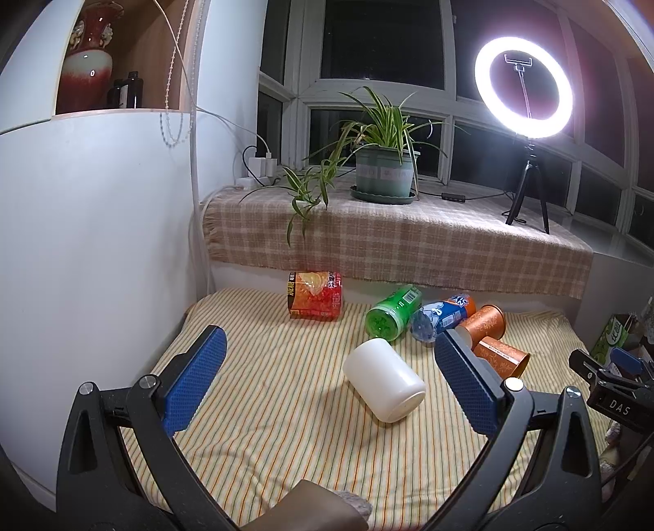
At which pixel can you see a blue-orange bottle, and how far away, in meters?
(444, 317), 0.381 meters

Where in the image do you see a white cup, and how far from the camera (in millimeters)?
(383, 380), 264 millimeters

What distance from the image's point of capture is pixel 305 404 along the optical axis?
29.1cm

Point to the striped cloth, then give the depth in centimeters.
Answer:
(266, 409), 28.0 centimeters

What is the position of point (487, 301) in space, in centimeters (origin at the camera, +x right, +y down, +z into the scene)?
(34.7, 9.3, 46.3)

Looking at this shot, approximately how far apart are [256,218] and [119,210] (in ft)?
0.86

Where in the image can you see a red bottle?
[315, 295]

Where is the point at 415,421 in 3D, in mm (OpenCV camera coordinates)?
(115, 212, 264)

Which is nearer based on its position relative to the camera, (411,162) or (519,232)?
(519,232)

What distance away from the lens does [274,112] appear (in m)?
0.97

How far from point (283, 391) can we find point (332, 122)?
1147 millimetres

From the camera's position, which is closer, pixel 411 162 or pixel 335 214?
pixel 335 214

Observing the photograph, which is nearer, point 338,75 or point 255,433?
point 255,433

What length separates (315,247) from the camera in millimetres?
479

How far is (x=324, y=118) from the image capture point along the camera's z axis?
107.9 cm

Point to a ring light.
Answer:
[525, 88]

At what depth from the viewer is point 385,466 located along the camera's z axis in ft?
0.68

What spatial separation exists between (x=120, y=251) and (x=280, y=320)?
313 mm

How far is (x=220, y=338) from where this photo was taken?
0.10 m

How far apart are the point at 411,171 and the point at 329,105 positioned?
0.75 m

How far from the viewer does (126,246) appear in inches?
12.32

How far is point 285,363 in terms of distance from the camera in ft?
1.18

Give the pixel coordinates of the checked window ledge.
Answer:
[388,237]
